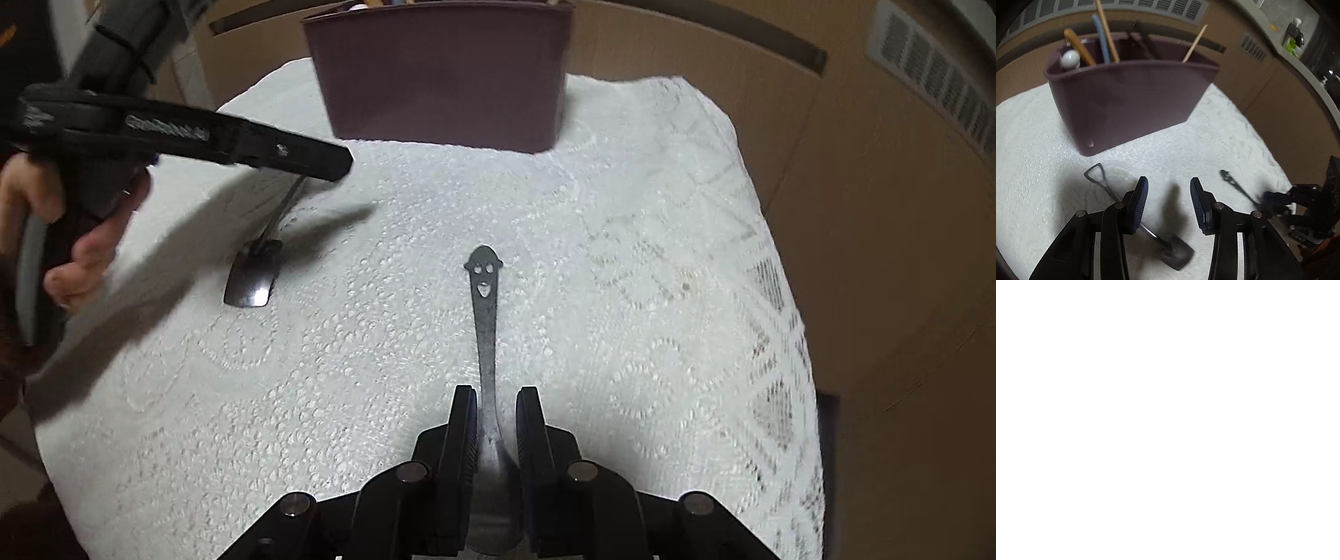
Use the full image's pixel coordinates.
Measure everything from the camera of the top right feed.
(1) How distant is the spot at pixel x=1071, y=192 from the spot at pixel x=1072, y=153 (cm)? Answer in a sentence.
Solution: It comes to 5.2 cm.
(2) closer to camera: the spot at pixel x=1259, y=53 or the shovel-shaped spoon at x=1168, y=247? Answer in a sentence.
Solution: That would be the shovel-shaped spoon at x=1168, y=247.
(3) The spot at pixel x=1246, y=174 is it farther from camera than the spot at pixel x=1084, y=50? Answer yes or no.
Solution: Yes.
